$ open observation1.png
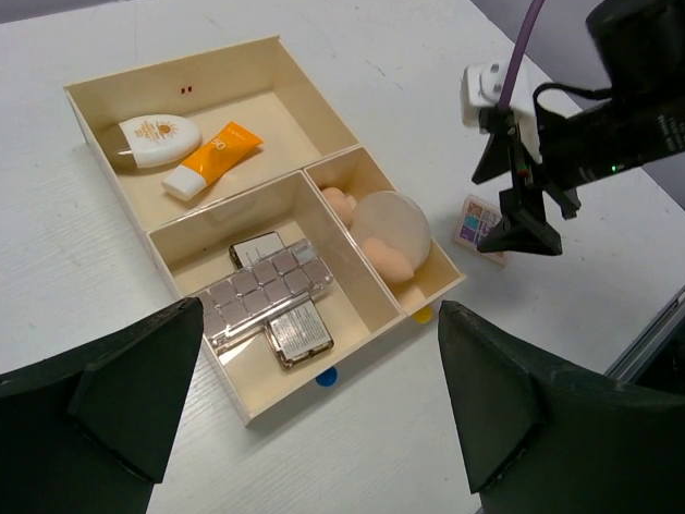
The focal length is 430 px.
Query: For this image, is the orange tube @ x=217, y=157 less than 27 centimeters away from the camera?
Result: No.
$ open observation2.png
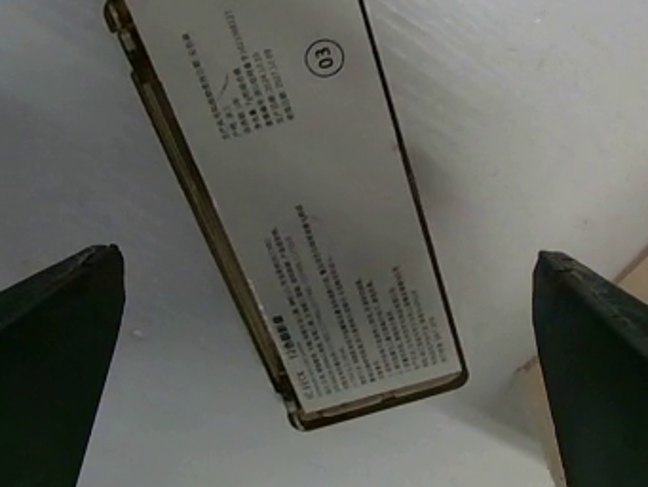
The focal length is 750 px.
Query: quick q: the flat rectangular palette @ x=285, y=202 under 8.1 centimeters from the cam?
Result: No.
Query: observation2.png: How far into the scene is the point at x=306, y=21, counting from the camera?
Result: 15.2 centimeters.
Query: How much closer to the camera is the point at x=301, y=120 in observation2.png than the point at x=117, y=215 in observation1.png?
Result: 24.4 centimeters.
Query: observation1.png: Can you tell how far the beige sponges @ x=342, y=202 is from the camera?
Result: 42.4 centimeters.
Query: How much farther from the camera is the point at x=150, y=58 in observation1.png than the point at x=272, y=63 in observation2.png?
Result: 34.7 centimeters.
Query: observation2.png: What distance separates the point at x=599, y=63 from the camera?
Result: 17.3 centimeters.
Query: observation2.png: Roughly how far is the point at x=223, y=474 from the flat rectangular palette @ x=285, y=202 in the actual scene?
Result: 10.4 centimeters.
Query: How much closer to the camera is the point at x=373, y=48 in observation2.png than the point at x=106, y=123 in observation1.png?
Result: 26.7 centimeters.
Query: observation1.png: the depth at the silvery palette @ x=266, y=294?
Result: 38.3 centimeters.
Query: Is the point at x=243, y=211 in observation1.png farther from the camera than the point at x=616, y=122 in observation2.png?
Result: Yes.
